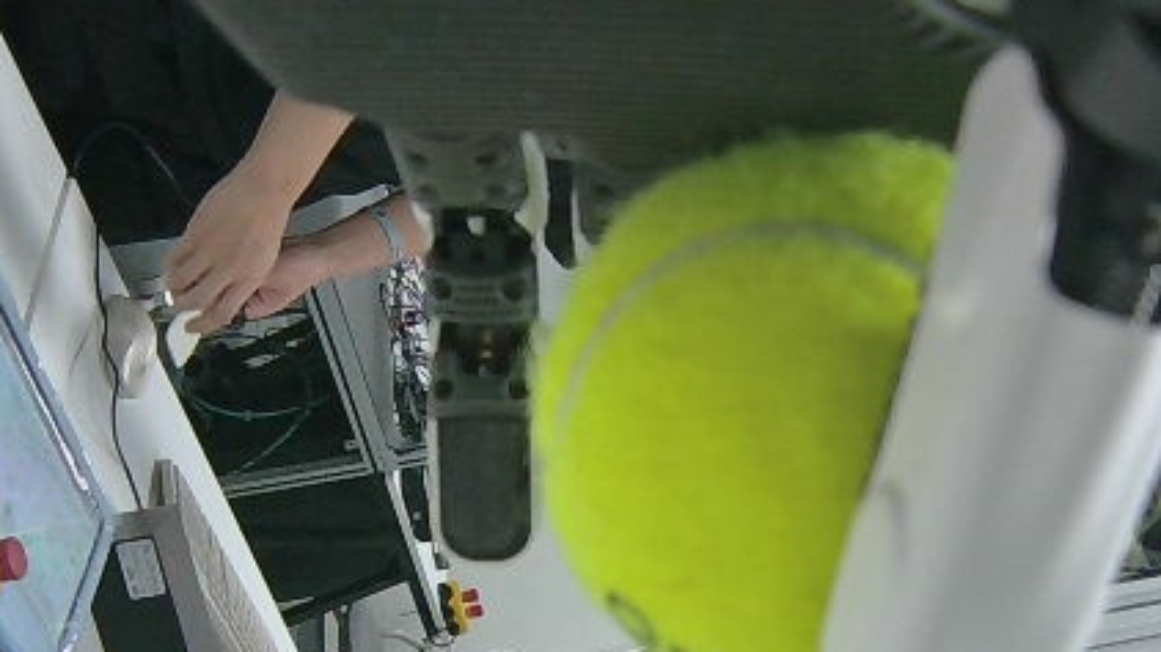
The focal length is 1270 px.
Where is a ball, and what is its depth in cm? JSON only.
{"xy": [724, 350], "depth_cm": 11.0}
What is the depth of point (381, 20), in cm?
9.5
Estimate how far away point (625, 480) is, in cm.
11.9
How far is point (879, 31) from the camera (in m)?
0.097
